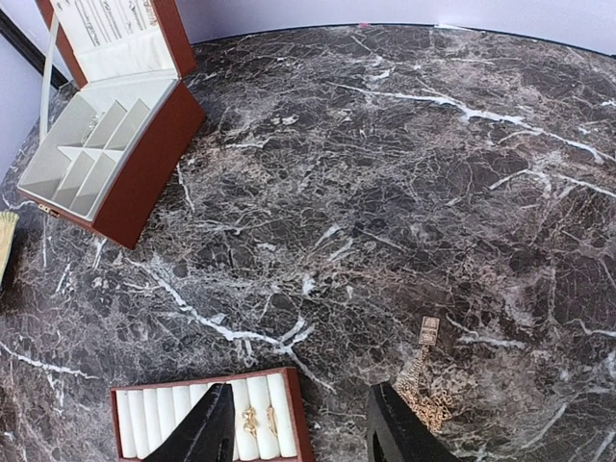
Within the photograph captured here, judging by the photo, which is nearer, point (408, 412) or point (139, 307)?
point (408, 412)

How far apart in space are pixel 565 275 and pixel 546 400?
89 millimetres

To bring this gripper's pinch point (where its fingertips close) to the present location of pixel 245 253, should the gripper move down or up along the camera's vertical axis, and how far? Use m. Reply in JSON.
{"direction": "up", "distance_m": 0.035}

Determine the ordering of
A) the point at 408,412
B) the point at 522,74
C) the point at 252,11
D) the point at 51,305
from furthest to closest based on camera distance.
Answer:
the point at 252,11 → the point at 51,305 → the point at 522,74 → the point at 408,412

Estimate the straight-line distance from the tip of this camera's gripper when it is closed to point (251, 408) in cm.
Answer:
11.6

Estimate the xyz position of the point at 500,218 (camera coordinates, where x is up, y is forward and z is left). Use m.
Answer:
(0.010, 0.214, -0.150)

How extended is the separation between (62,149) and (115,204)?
0.22 m

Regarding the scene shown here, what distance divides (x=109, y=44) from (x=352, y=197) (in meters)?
0.35

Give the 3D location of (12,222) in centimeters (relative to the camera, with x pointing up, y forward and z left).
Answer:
(1.3, 35.9, 42.1)

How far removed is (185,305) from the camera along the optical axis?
25.7cm

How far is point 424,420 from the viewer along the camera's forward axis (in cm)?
17.4

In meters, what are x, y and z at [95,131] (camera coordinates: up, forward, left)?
(0.130, 0.358, 0.263)

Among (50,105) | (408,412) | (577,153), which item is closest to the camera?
(408,412)

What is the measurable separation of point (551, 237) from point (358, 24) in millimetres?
350

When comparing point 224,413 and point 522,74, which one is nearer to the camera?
point 224,413

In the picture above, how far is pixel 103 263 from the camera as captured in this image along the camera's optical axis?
0.30m

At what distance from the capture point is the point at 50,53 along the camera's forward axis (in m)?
0.32

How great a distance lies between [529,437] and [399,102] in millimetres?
292

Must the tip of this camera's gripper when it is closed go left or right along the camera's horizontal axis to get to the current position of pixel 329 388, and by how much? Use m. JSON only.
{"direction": "right", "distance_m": 0.020}

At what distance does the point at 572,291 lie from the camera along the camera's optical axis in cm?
17.6

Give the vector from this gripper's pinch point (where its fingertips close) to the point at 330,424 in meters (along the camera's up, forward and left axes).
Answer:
(-0.075, 0.097, -0.020)

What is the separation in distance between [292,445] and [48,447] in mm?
292

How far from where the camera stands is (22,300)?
32.9 centimetres

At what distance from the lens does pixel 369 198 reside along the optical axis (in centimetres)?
25.1

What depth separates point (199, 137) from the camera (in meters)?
0.34

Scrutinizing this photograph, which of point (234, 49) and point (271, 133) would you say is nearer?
point (271, 133)

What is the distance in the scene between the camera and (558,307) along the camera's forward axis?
0.18 metres
